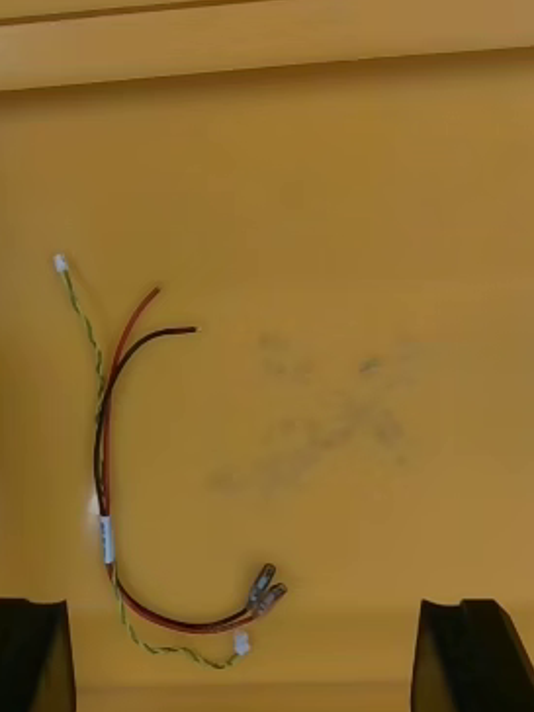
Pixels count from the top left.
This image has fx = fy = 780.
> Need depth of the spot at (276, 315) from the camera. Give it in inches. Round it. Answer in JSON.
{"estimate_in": 11}
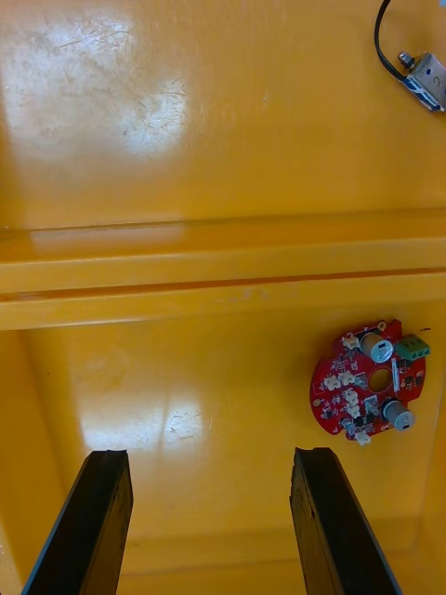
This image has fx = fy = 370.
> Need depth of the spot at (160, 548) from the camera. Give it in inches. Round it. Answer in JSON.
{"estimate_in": 12}
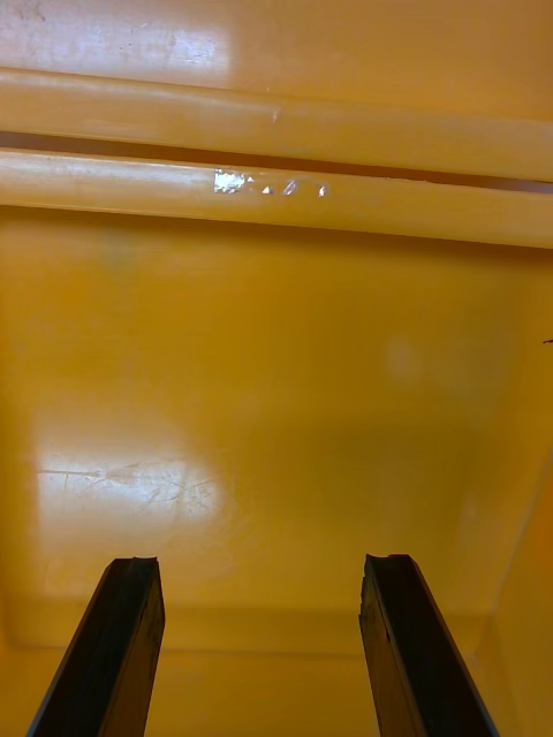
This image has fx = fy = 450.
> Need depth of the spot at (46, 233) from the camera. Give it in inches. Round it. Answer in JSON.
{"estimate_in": 7}
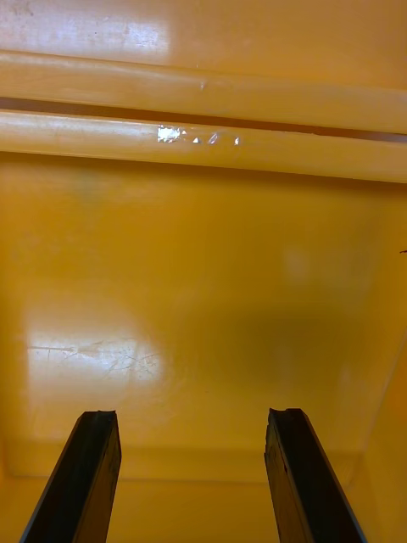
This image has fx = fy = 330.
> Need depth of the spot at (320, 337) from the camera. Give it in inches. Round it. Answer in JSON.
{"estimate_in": 9}
